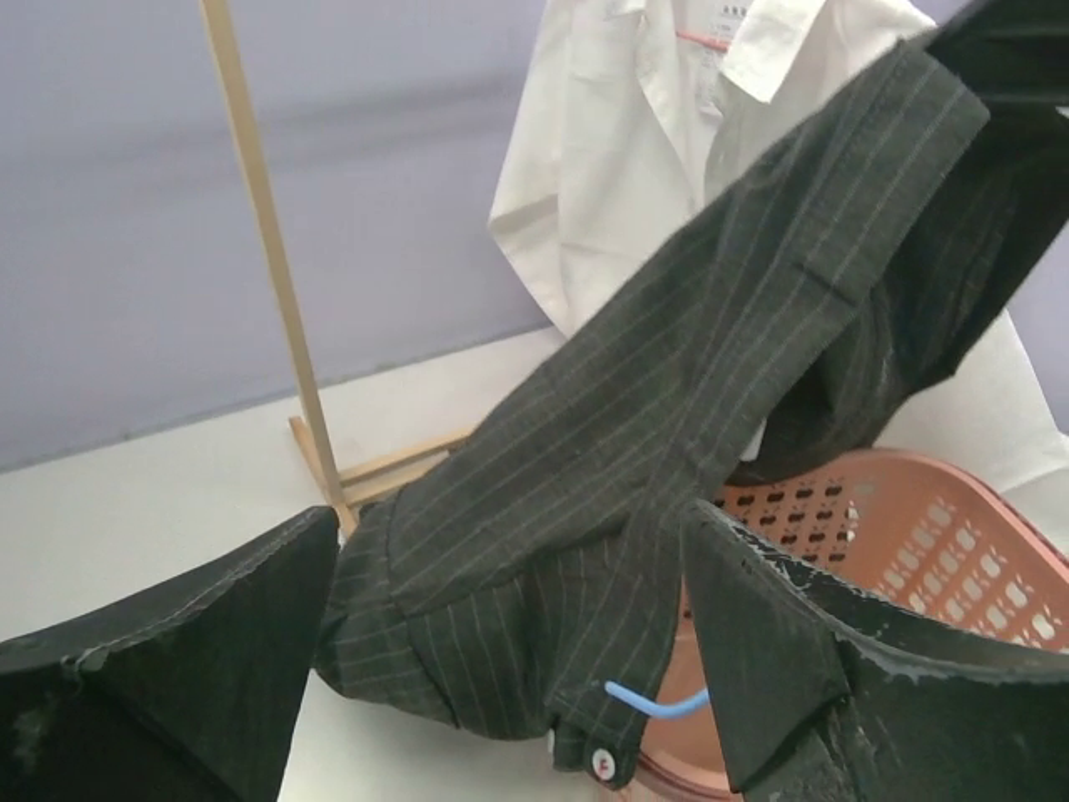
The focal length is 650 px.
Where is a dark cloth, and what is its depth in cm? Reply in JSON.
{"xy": [837, 283], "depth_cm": 21.8}
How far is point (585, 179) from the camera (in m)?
0.656
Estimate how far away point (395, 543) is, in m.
0.314
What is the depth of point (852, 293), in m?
0.217
